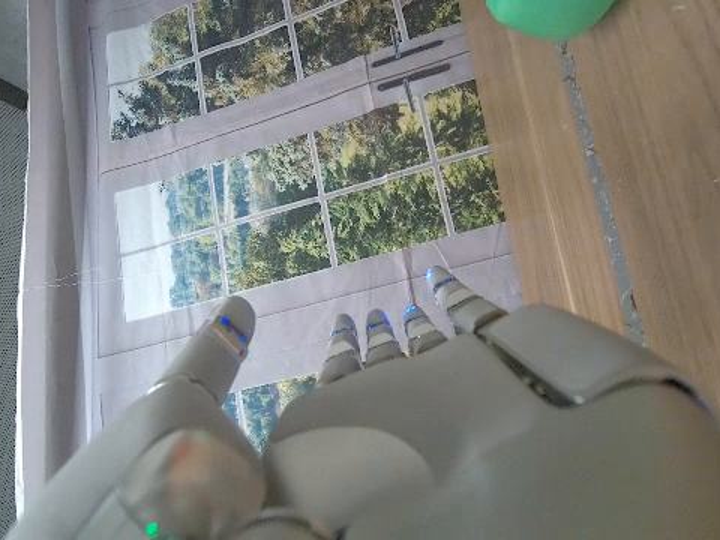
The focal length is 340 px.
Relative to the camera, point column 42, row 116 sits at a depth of 698 mm.
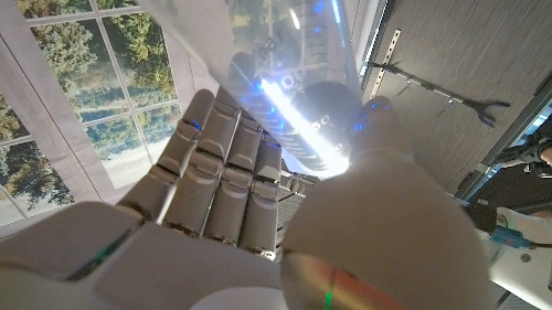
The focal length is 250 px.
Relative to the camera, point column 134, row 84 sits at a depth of 567 mm.
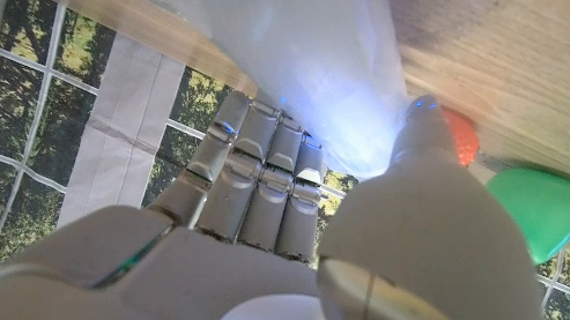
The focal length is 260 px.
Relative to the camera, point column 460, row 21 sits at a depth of 115 mm.
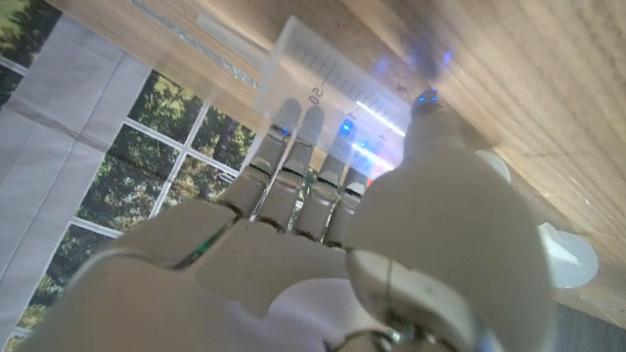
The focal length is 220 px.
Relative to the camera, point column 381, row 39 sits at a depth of 131 mm.
